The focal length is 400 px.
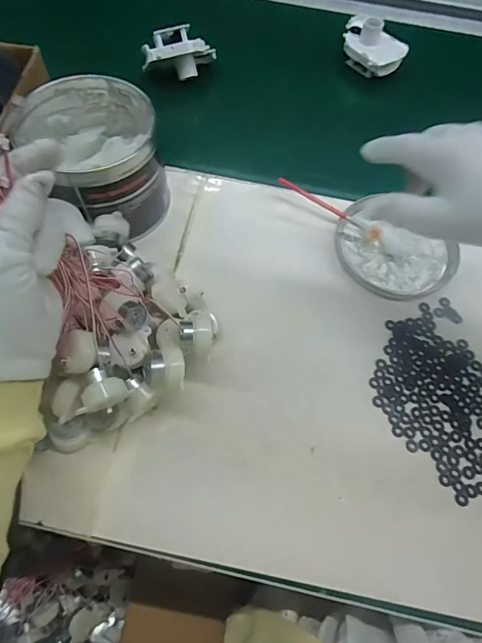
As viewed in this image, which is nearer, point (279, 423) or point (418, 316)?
point (279, 423)

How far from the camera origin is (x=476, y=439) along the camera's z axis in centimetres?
35.0

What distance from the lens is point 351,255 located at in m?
0.431

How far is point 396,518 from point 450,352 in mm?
163

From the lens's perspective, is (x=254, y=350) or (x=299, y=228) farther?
(x=299, y=228)

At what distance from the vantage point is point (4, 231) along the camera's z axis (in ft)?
0.703

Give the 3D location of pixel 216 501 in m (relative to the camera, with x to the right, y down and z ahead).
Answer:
(-0.020, 0.145, 0.321)

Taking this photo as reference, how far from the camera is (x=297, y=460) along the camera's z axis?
33.8 centimetres

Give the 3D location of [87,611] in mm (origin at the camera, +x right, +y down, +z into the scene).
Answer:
(-204, 383, 528)

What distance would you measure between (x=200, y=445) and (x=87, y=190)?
0.802 feet

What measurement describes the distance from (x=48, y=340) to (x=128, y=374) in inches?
2.99

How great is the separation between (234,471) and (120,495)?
9.3 cm

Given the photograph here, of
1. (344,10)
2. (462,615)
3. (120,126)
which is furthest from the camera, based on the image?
(344,10)

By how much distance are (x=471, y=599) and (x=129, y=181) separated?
17.27 inches

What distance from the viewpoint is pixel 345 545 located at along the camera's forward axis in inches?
12.24

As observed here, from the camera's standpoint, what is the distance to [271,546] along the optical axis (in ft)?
1.015

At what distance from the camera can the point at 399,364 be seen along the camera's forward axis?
378 millimetres

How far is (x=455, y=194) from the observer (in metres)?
0.262

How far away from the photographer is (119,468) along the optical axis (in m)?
0.326

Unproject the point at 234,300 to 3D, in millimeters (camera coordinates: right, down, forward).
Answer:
(-7, -21, 401)

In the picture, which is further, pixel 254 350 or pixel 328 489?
pixel 254 350

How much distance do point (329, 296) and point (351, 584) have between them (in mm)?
250

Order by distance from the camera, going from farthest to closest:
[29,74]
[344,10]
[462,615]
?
1. [344,10]
2. [29,74]
3. [462,615]
